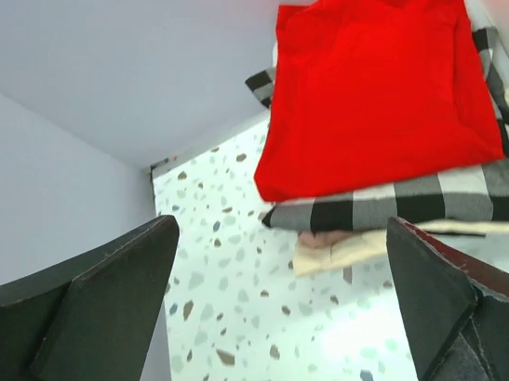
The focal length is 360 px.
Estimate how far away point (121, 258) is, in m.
0.099
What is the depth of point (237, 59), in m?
0.546
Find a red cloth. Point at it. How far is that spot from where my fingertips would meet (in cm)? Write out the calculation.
Where the fingertips would meet: pixel (280, 222), depth ≈ 14.8 cm
Red cloth: pixel (382, 101), depth ≈ 39.5 cm
Forward = object depth − fingertip depth = 39.5 − 14.8 = 24.7 cm
Right of the fingertips ≈ 9.7 cm
Down from the fingertips ≈ -9.1 cm
Straight-line distance = √(forward² + right² + down²) = √(24.7² + 9.7² + (-9.1)²) = 28.1 cm
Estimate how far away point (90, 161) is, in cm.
57.7
